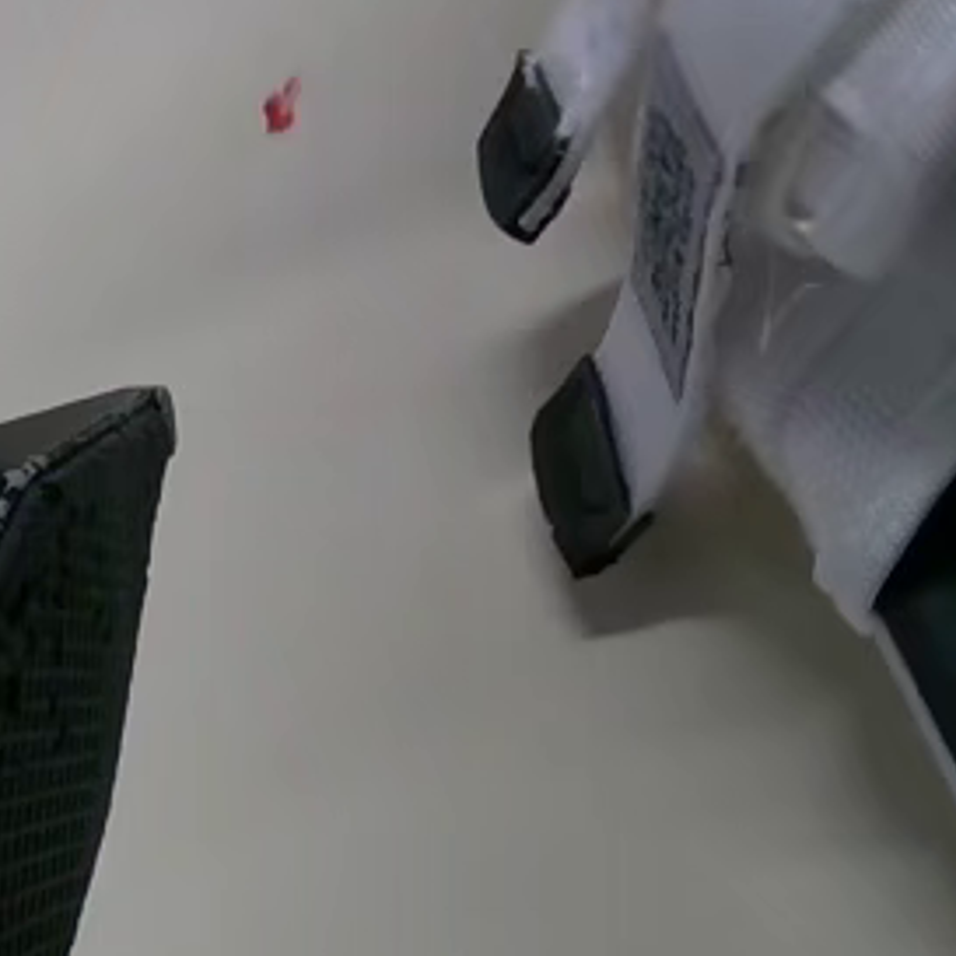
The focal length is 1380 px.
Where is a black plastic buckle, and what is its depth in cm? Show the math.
Position in the image: (576, 442)
Opposite edges: (555, 393), (611, 563)
Apparent span = √((611 - 555)² + (563 - 393)²) = 179 px
Physical span ≈ 2.2 cm
Depth = focal length · physical span / apparent span = 1380 · 2.2 / 179 = 17.0 cm
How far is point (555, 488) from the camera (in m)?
0.170
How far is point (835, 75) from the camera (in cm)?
11.3
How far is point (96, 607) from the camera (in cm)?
8.3
